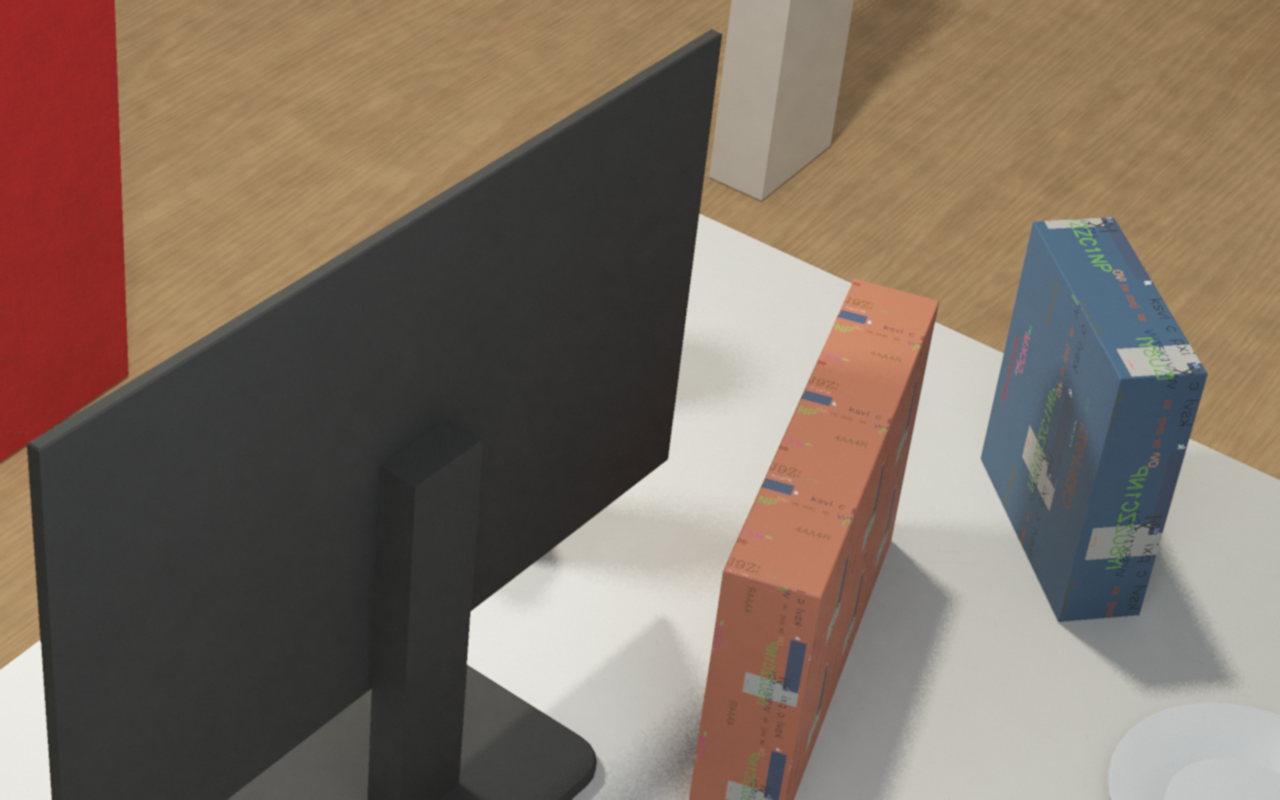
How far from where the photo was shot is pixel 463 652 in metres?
1.531

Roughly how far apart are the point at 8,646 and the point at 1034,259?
1330mm

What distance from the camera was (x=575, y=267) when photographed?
1.490 m

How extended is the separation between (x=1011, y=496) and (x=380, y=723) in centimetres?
53.4

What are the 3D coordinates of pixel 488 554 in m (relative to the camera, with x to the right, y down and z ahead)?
(-0.089, 0.091, 1.560)

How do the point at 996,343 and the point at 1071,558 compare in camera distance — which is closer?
the point at 1071,558

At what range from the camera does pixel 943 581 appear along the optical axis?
1802mm

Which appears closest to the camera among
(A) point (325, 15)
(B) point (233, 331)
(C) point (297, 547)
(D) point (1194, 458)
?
(B) point (233, 331)

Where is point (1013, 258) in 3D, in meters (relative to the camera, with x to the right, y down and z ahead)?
(0.477, -0.181, 3.395)

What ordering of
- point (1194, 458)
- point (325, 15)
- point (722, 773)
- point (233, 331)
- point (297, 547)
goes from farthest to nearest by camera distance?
point (325, 15), point (1194, 458), point (722, 773), point (297, 547), point (233, 331)

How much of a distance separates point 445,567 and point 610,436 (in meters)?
0.190

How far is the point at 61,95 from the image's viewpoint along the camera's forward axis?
272.9 centimetres

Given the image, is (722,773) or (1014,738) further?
(1014,738)

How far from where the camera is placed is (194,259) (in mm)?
3235

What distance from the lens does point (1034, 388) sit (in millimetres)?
1795

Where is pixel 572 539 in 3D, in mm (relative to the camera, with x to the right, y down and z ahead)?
(-46, 95, 1801)

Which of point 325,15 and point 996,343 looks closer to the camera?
point 996,343

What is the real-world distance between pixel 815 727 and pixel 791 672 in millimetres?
142

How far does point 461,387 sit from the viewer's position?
1.447 metres

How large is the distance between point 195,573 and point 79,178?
157.4 cm

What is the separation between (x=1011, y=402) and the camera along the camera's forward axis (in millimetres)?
1839

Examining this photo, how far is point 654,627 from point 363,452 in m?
0.398

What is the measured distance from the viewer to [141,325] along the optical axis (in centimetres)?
312.4
